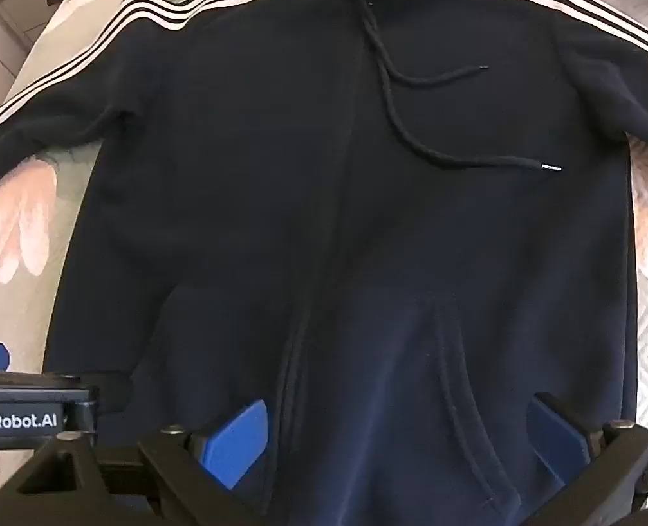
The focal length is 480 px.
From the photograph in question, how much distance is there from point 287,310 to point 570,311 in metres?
0.210

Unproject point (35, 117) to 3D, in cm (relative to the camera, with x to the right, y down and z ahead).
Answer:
(-37.2, -18.2, 50.3)

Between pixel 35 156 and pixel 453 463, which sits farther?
pixel 35 156

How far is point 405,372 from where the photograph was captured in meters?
0.323

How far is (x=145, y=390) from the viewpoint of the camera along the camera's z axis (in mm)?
358

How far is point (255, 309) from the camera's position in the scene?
0.361 m

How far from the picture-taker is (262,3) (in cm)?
50.1

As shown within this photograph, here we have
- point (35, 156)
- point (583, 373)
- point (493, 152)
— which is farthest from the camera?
point (35, 156)

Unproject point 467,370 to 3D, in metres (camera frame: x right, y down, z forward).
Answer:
(0.099, 0.076, 0.317)

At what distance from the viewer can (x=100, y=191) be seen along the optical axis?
43.6 cm

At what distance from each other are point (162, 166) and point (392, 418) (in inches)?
12.24

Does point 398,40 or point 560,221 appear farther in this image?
point 398,40

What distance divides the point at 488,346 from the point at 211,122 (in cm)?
32.7

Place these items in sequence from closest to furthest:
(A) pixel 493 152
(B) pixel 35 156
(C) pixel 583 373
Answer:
(C) pixel 583 373 < (A) pixel 493 152 < (B) pixel 35 156

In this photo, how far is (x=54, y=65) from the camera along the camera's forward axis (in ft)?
1.866

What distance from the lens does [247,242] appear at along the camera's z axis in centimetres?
38.7

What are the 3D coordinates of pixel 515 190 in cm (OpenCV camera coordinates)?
(15.2, -6.0, 35.6)

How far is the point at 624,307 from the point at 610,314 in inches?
0.52

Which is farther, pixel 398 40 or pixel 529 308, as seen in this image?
pixel 398 40

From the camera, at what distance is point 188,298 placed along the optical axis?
37.6cm

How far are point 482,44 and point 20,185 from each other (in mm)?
544

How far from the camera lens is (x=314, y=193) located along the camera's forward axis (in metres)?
0.394

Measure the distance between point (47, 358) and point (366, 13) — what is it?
46.1 centimetres
